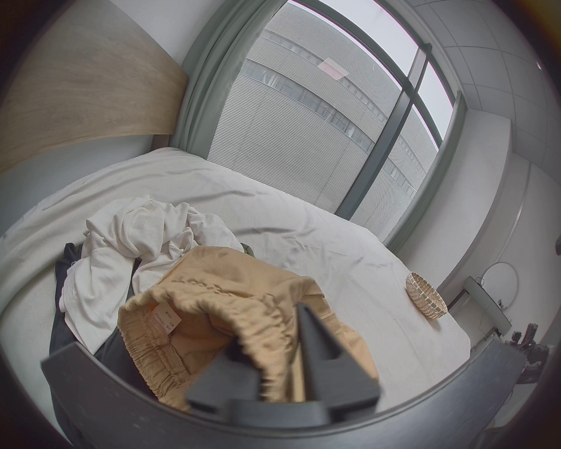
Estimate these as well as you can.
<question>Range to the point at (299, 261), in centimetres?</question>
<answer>approximately 41.5cm</answer>
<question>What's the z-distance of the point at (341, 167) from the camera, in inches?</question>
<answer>approximately 52.2in</answer>
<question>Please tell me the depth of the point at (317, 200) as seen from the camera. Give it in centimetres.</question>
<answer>approximately 144.4cm</answer>
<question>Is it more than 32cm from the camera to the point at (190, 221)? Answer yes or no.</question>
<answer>no</answer>
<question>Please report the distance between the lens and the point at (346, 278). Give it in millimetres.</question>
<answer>approximately 443mm</answer>
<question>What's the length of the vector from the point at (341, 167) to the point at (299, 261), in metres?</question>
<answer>approximately 1.231m</answer>
